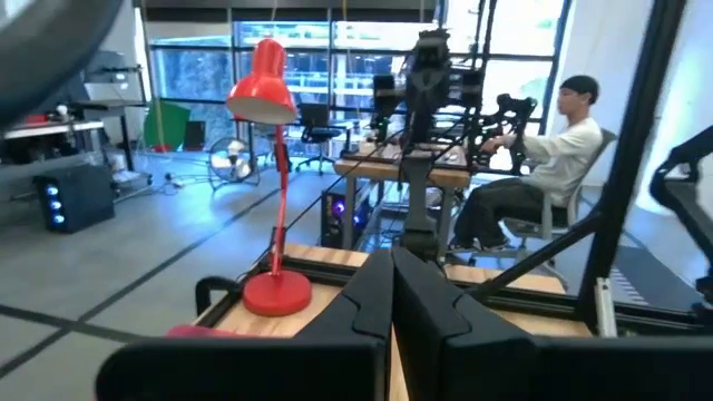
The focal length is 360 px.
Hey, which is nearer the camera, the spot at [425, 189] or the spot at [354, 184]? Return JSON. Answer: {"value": "spot at [425, 189]"}
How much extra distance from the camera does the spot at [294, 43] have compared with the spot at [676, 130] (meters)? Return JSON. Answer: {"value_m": 1.41}
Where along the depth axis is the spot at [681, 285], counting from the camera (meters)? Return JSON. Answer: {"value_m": 2.64}
